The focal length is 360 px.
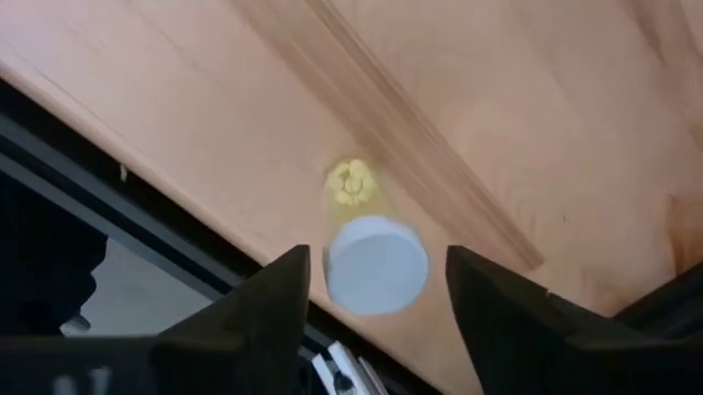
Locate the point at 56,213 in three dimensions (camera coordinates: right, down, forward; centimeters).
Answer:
(-11.8, 0.6, 14.1)

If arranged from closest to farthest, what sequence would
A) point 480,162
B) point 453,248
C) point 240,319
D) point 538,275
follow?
point 240,319 < point 453,248 < point 480,162 < point 538,275

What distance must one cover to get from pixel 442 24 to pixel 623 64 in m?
0.075

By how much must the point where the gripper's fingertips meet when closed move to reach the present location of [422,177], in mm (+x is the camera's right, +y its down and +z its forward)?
(19, -27, 39)

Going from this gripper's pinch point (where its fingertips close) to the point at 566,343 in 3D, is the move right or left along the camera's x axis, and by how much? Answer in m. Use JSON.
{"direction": "right", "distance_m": 0.024}

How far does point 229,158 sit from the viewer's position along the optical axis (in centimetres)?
13.7

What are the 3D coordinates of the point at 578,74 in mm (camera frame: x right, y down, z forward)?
(87, -48, 135)

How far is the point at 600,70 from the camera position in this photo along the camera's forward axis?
5.33 inches

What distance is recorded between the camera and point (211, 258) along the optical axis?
0.149 metres

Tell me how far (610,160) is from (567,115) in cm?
3.3

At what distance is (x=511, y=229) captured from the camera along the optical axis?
0.166 metres

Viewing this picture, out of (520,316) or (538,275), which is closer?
(520,316)

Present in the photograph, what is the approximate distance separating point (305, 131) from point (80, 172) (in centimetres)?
8.2

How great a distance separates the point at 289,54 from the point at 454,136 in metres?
0.070

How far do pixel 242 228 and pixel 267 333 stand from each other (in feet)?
0.306

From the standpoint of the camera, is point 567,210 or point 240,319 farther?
point 567,210

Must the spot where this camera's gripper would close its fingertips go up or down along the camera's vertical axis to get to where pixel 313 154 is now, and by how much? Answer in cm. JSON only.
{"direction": "up", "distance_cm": 3.6}

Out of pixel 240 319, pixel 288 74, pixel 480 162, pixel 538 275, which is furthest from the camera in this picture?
pixel 538 275

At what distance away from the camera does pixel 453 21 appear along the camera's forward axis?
0.123 m

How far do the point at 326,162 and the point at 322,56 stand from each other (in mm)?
40

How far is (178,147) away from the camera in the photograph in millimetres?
133

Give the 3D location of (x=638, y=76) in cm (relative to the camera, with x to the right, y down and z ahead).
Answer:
(11.3, -4.8, 13.8)

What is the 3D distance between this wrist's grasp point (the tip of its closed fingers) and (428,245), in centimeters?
6.1

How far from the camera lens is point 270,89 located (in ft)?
0.416

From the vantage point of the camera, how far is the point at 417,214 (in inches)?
6.15

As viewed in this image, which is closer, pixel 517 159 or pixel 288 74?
pixel 288 74

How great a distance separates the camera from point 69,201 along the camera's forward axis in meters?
0.130
